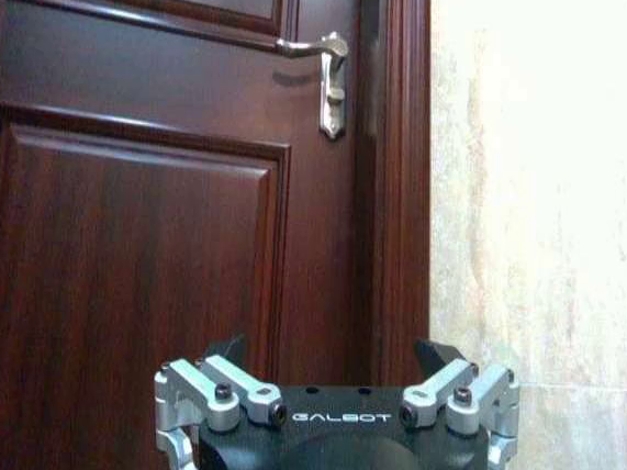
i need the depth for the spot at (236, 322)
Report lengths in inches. It's about 21.1 in away.
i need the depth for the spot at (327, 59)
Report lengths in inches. It's about 23.6 in away.
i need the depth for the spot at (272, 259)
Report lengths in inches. It's about 21.8 in away.
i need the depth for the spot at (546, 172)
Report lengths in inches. It's about 21.8 in away.
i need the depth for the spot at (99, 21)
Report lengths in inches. It's about 21.2 in away.
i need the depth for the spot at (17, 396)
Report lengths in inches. It's about 18.5 in away.
